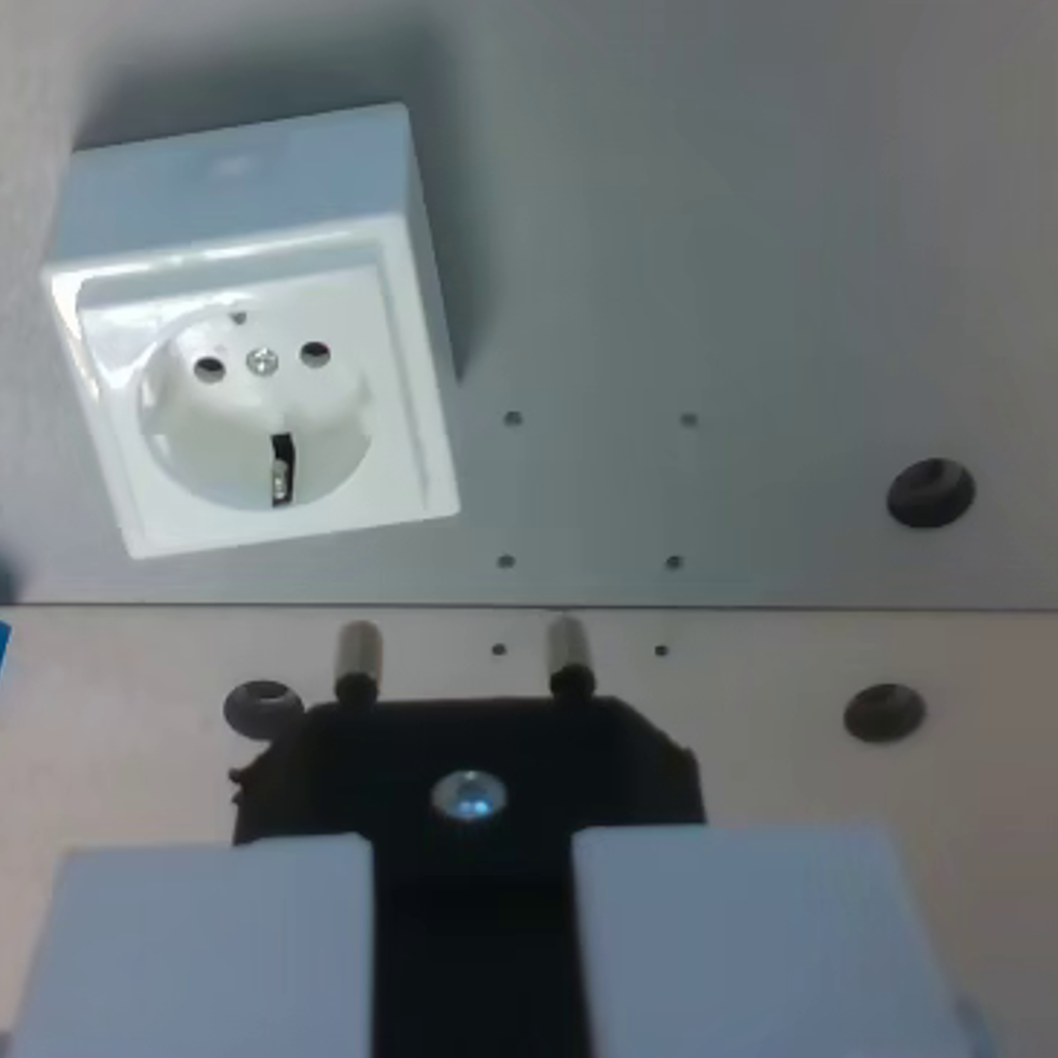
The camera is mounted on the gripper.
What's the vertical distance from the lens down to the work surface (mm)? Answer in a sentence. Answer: The camera is at 284 mm.
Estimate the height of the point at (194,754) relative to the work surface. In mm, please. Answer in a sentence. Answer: It's 0 mm up.
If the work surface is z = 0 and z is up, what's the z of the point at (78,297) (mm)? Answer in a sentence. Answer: Its height is 43 mm.
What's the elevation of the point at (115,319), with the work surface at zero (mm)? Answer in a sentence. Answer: Its height is 44 mm.
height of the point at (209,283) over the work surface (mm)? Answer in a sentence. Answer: Its height is 43 mm.
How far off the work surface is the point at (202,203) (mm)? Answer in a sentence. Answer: Its height is 27 mm.
